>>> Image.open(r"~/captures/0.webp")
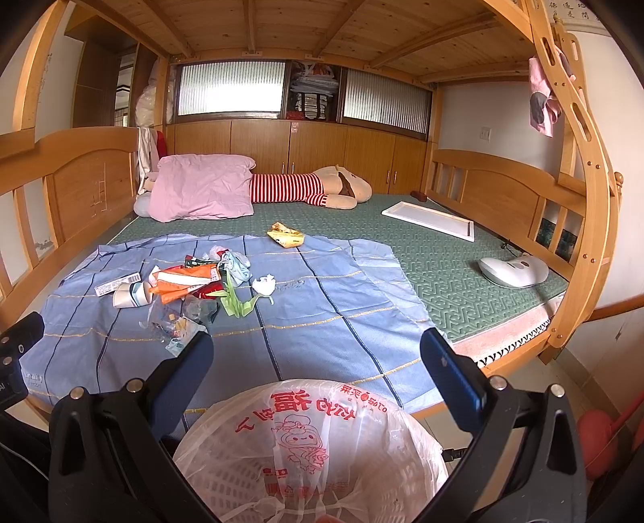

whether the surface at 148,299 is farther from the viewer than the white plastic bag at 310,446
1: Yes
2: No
1: Yes
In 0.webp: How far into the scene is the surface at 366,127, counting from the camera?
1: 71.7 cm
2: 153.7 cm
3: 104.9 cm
2: 153.7 cm
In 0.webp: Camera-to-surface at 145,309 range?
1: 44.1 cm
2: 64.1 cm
1: 44.1 cm
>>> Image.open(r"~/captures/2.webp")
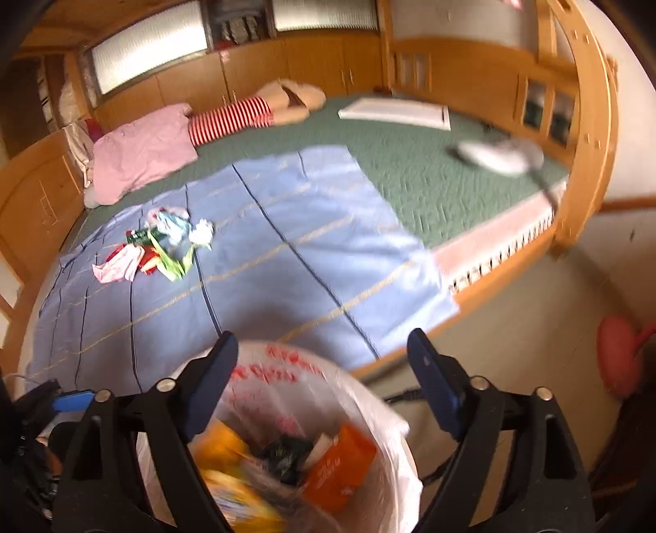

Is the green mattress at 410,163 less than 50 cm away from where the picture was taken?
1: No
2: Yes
1: No
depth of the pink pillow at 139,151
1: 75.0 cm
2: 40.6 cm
1: 75.0 cm
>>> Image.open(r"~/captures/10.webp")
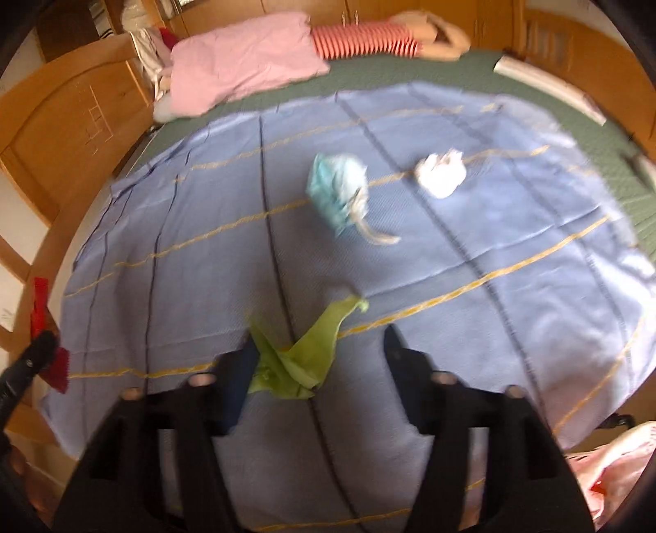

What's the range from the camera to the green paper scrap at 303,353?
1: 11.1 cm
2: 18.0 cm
2: 18.0 cm
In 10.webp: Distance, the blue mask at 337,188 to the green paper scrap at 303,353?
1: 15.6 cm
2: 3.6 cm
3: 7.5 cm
1: 15.6 cm
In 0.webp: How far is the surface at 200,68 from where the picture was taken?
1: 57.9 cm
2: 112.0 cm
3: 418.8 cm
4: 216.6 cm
2: 112.0 cm
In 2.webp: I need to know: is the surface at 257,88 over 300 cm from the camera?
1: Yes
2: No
2: No
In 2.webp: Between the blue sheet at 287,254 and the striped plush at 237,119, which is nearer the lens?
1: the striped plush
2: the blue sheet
2: the blue sheet
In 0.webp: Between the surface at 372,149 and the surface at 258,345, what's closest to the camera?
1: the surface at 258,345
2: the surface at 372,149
1: the surface at 258,345
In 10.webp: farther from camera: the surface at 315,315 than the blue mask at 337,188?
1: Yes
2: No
2: No
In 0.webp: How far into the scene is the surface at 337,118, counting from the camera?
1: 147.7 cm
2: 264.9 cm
1: 147.7 cm
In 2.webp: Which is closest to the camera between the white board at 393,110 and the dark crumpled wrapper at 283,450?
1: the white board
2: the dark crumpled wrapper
2: the dark crumpled wrapper
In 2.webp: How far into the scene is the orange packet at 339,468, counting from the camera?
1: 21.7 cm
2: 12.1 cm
1: 21.7 cm
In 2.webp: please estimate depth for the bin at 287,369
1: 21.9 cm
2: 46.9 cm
1: 21.9 cm
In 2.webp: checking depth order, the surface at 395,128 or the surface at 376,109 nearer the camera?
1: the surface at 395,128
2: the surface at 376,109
1: the surface at 395,128
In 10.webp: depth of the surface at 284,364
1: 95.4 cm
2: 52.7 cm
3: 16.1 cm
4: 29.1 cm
3: 16.1 cm
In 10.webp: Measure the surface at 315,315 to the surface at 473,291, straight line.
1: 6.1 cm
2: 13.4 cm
2: 13.4 cm
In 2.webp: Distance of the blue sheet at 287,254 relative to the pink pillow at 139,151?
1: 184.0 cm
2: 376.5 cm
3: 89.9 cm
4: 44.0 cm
3: 89.9 cm
